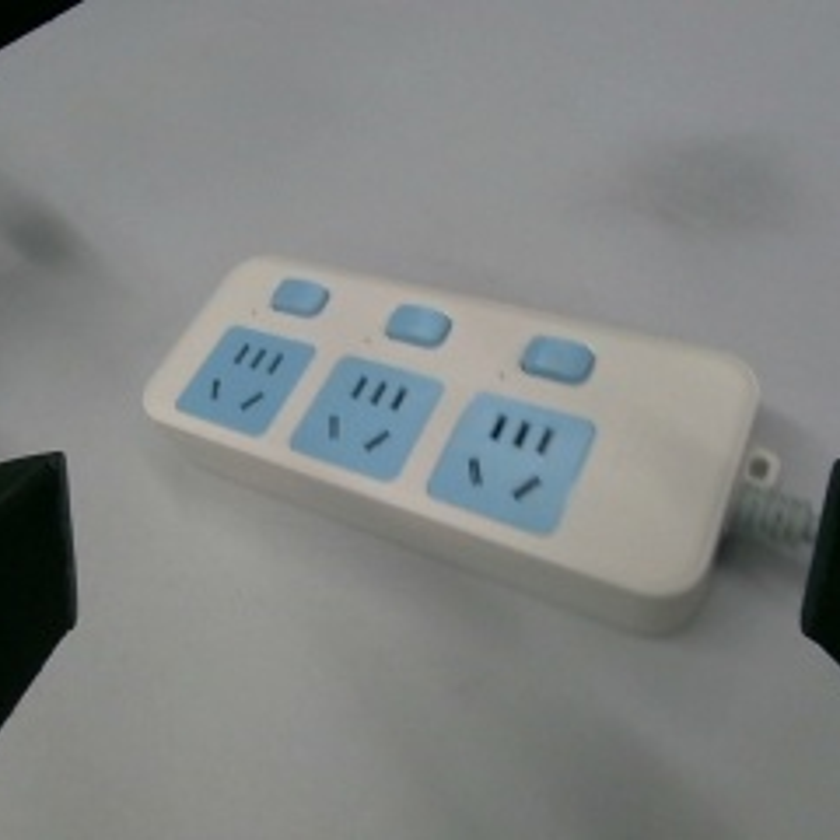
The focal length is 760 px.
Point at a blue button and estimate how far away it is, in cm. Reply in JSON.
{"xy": [558, 358], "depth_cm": 20.5}
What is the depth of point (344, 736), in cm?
19.3
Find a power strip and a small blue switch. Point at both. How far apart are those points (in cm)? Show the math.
Power strip: at (516, 435), depth ≈ 19.5 cm
Small blue switch: at (302, 299), depth ≈ 24.1 cm
Gap in the image plane ≈ 7.2 cm
Depth gap = 24.1 - 19.5 = 4.6 cm
Straight-line distance = √(gap in the image plane² + depth gap²) = √(7.2² + 4.6²) = 8.5 cm
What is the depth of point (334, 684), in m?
0.201
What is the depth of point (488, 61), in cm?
34.3
